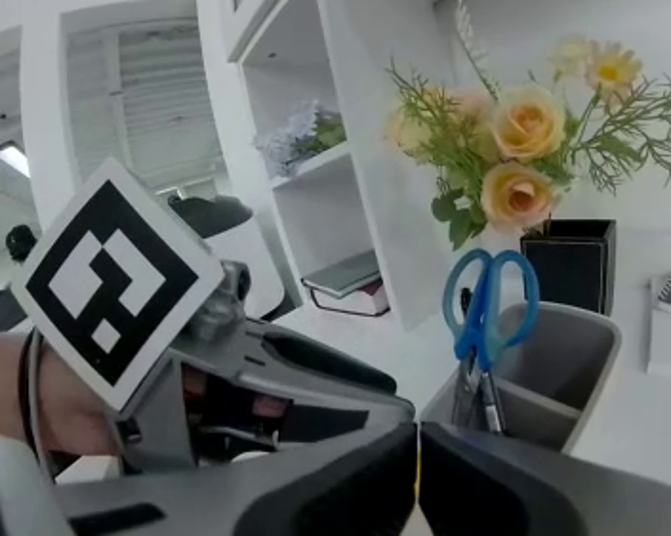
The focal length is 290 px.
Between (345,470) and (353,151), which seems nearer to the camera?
(345,470)

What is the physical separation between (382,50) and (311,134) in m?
0.168

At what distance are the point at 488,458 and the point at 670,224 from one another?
0.425m

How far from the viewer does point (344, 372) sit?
0.186 metres

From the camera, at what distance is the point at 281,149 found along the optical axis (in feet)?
1.371

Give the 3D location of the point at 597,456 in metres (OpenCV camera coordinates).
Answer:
(0.173, 0.135, 0.122)

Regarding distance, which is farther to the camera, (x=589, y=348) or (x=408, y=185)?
(x=408, y=185)

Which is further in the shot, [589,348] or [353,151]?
[353,151]

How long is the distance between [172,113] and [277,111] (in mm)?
3750

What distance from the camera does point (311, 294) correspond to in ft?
1.775

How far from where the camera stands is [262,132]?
20.84 inches

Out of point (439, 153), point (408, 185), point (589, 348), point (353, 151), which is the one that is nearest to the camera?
point (589, 348)

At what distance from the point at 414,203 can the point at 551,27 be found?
0.330 metres

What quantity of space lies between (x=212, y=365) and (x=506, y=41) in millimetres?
526

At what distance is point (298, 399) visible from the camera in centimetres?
12.2

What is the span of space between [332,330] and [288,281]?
0.688 meters

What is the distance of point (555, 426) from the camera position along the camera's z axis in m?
0.119

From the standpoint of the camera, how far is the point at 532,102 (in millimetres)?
110

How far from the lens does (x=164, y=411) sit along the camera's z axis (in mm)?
99

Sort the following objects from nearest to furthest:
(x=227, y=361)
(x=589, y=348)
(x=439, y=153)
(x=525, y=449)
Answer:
(x=525, y=449), (x=227, y=361), (x=589, y=348), (x=439, y=153)

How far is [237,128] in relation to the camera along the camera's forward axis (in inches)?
50.28

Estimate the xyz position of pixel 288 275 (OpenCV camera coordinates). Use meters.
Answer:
(-0.179, 0.028, 1.131)

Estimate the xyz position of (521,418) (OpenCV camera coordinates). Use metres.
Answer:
(0.114, 0.098, 0.143)
